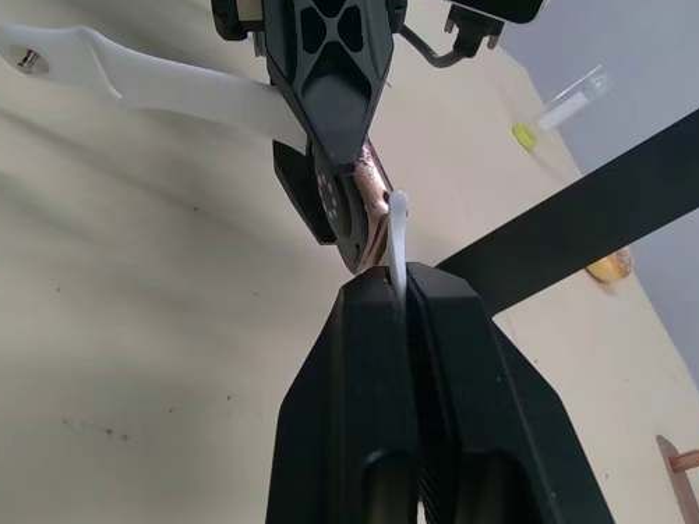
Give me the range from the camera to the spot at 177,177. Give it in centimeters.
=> 21.5 centimeters
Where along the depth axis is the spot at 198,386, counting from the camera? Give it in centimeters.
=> 17.6 centimeters
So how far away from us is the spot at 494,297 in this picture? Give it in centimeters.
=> 30.3 centimeters
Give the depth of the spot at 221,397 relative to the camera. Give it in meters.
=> 0.180 meters
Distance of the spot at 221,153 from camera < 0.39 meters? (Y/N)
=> Y
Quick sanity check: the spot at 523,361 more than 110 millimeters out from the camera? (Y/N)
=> N
